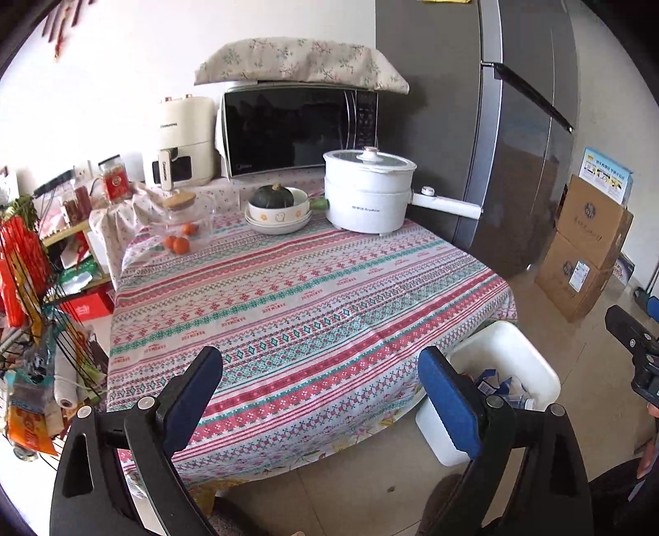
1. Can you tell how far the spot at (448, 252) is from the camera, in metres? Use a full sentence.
The spot at (448, 252) appears at a camera distance of 0.568 m.
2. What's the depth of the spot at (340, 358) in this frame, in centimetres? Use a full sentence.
The spot at (340, 358) is at a depth of 34.0 cm.
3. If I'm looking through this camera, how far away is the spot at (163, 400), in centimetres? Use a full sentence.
Relative to the camera, the spot at (163, 400) sits at a depth of 6.1 cm.
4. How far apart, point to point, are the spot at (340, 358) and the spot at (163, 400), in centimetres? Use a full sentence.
The distance separating the spot at (340, 358) and the spot at (163, 400) is roughly 29.8 cm.
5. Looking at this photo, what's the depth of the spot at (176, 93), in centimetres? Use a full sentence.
In this image, the depth of the spot at (176, 93) is roughly 57.2 cm.
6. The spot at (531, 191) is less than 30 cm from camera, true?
no
